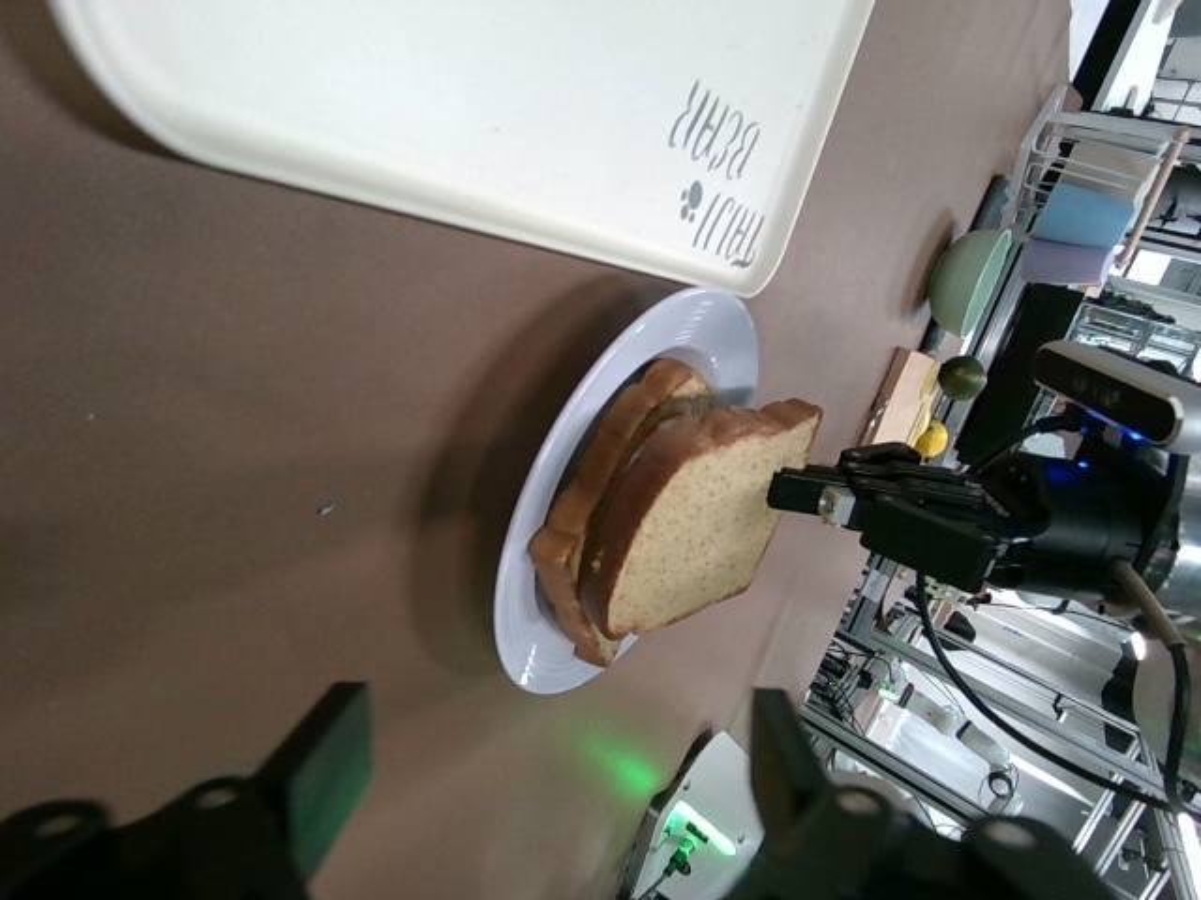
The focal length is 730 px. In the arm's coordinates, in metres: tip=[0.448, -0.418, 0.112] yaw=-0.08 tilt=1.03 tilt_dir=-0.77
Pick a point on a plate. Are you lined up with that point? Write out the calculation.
Plate: at (702, 327)
Where the gripper would land if lowered straight down: (262, 518)
Gap right in the picture ≈ 0.213 m
Gap up in the picture ≈ -0.018 m (measured parallel to the ground, though from here the point appears above the landing spot)
Picture right, in the arm's axes = (cos(yaw), sin(yaw)) = (cos(-0.08), sin(-0.08)) = (0.997, -0.080)
Picture up, in the arm's axes = (-sin(yaw), cos(yaw)) = (0.080, 0.997)
Move = gap right × picture right + gap up × picture up = 0.213 × (0.997, -0.080) + (-0.018) × (0.080, 0.997) = (0.211, -0.035) m
Goal = tip + move = (0.448, -0.418) + (0.211, -0.035) = (0.659, -0.453) m
Distance to move = √(0.211² + (-0.035)²) = 0.214 m
Lined up (within 0.02 m)? 0.214 ≥ 0.02, so no
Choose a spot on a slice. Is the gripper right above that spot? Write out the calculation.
Slice: at (678, 544)
Where the gripper would land if lowered straight down: (262, 518)
Gap right in the picture ≈ 0.144 m
Gap up in the picture ≈ -0.089 m
Picture right, in the arm's axes = (cos(yaw), sin(yaw)) = (cos(-0.08), sin(-0.08)) = (0.997, -0.080)
Picture up, in the arm's axes = (-sin(yaw), cos(yaw)) = (0.080, 0.997)
Move = gap right × picture right + gap up × picture up = 0.144 × (0.997, -0.080) + (-0.089) × (0.080, 0.997) = (0.136, -0.100) m
Goal = tip + move = (0.448, -0.418) + (0.136, -0.100) = (0.584, -0.518) m
Distance to move = √(0.136² + (-0.100)²) = 0.169 m
Lined up (within 0.02 m)? 0.169 ≥ 0.02, so no
